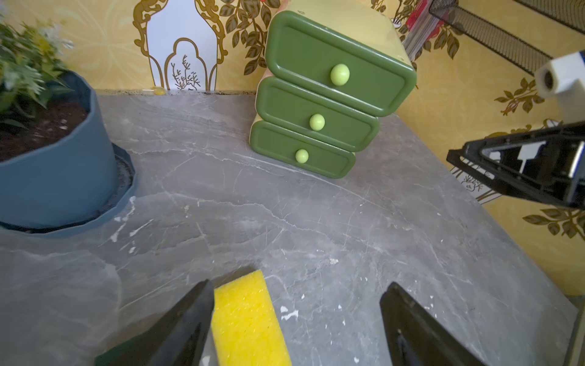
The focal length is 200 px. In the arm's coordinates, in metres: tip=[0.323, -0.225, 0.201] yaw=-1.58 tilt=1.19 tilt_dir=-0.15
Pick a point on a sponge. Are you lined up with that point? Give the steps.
Sponge: at (248, 338)
Spot straight below the gripper: (243, 332)
Error right in the image ≈ 0.006 m
Error up in the image ≈ -0.005 m
Image right, in the arm's axes = (cos(yaw), sin(yaw)) = (cos(-1.58), sin(-1.58)) = (-0.009, -1.000)
Image up, in the arm's axes = (-sin(yaw), cos(yaw)) = (1.000, -0.009)
Move = error right * image right + error up * image up = 0.006 * (-0.009, -1.000) + (-0.005) * (1.000, -0.009) = (-0.005, -0.006) m
Target = tip + move = (0.323, -0.225) + (-0.005, -0.006) = (0.318, -0.231) m
Distance to move = sqrt((-0.005)^2 + (-0.006)^2) = 0.008 m
Lined up (within 0.02 m)? 0.008 < 0.02, so yes
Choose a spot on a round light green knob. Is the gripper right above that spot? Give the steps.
Round light green knob: at (340, 71)
Spot straight below the gripper: (243, 332)
Error right in the image ≈ 0.057 m
Error up in the image ≈ 0.233 m
Image right, in the arm's axes = (cos(yaw), sin(yaw)) = (cos(-1.58), sin(-1.58)) = (-0.009, -1.000)
Image up, in the arm's axes = (-sin(yaw), cos(yaw)) = (1.000, -0.009)
Move = error right * image right + error up * image up = 0.057 * (-0.009, -1.000) + 0.233 * (1.000, -0.009) = (0.232, -0.059) m
Target = tip + move = (0.323, -0.225) + (0.232, -0.059) = (0.555, -0.284) m
Distance to move = sqrt(0.232^2 + (-0.059)^2) = 0.239 m
Lined up (within 0.02 m)? 0.239 >= 0.02, so no
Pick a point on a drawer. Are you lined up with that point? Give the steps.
Drawer: at (275, 141)
Spot straight below the gripper: (243, 332)
Error right in the image ≈ 0.012 m
Error up in the image ≈ 0.261 m
Image right, in the arm's axes = (cos(yaw), sin(yaw)) = (cos(-1.58), sin(-1.58)) = (-0.009, -1.000)
Image up, in the arm's axes = (-sin(yaw), cos(yaw)) = (1.000, -0.009)
Move = error right * image right + error up * image up = 0.012 * (-0.009, -1.000) + 0.261 * (1.000, -0.009) = (0.261, -0.014) m
Target = tip + move = (0.323, -0.225) + (0.261, -0.014) = (0.584, -0.239) m
Distance to move = sqrt(0.261^2 + (-0.014)^2) = 0.261 m
Lined up (within 0.02 m)? 0.261 >= 0.02, so no
